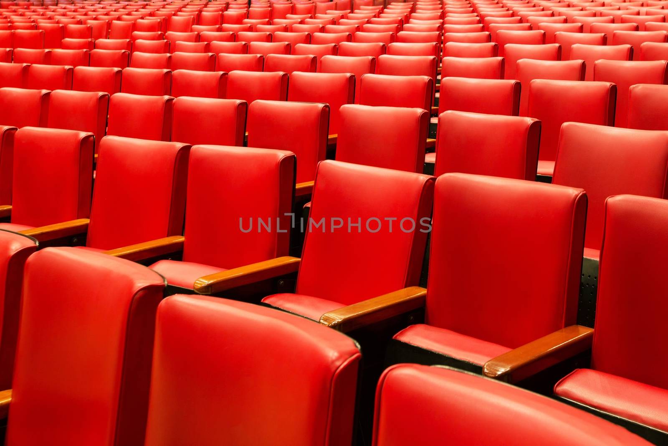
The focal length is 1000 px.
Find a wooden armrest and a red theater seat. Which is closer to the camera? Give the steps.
Wooden armrest: at (540, 354), depth ≈ 286.1 cm
Red theater seat: at (507, 285), depth ≈ 323.7 cm
Comparison: 286.1 < 323.7
Closer: wooden armrest
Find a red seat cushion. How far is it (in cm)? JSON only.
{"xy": [451, 344], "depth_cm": 316.1}
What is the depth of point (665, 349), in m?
2.916
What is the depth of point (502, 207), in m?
3.246
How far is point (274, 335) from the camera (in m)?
2.266
